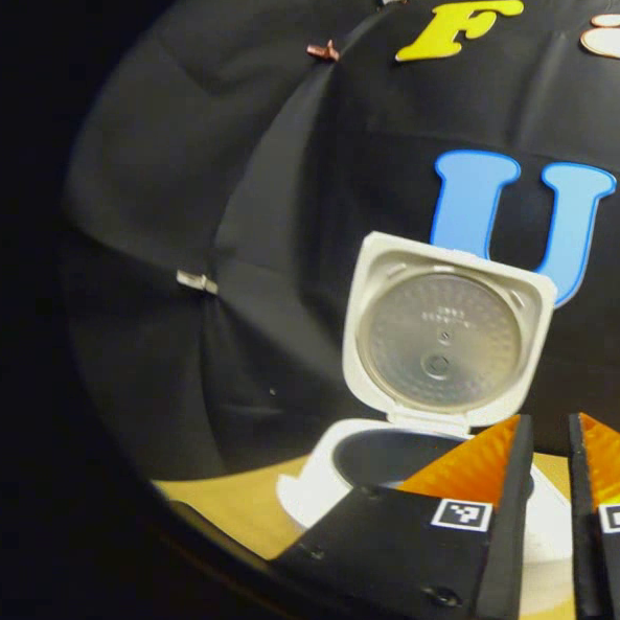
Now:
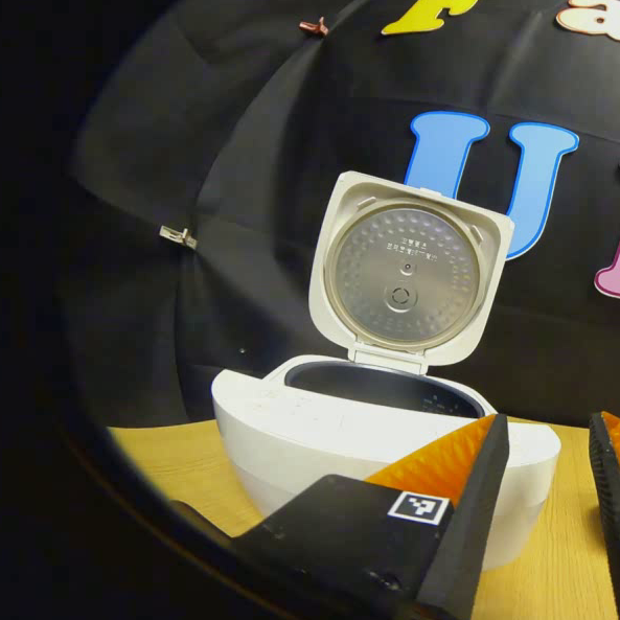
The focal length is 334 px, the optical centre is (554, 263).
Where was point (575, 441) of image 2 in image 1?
hidden
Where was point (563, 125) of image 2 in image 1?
[597, 165]
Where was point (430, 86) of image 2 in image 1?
[453, 120]
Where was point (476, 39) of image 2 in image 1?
[497, 65]
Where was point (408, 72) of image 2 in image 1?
[428, 105]
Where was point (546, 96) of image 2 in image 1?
[577, 131]
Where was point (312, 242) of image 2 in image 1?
[340, 297]
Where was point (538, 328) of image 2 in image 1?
[578, 376]
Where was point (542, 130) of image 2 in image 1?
[576, 171]
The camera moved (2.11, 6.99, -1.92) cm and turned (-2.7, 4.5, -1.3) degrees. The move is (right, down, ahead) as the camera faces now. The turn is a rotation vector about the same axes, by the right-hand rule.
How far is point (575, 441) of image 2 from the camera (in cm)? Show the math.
In image 1: hidden, so can't triangulate
Depth ~ 55.4 cm
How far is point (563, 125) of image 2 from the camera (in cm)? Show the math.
In image 1: (597, 165)
Lens distortion: too large to triangulate
Depth ~ 59.8 cm
